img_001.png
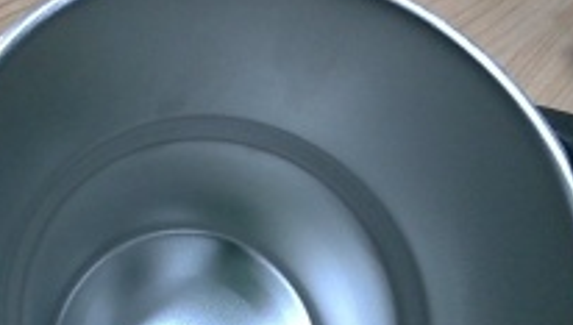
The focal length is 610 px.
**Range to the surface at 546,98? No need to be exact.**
9 in.

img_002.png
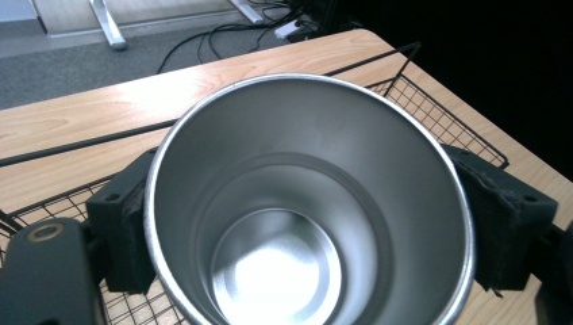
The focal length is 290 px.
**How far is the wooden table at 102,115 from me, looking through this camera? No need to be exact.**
13 in.

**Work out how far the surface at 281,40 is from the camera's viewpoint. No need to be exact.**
68 in.

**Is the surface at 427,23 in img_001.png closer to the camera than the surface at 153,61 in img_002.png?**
Yes.

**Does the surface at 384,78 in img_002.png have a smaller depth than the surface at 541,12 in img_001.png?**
No.

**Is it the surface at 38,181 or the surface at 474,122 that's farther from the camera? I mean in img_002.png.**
The surface at 474,122.

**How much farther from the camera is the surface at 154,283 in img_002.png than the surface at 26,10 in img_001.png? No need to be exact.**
2 in.

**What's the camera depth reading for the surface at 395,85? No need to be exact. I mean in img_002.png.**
18 in.

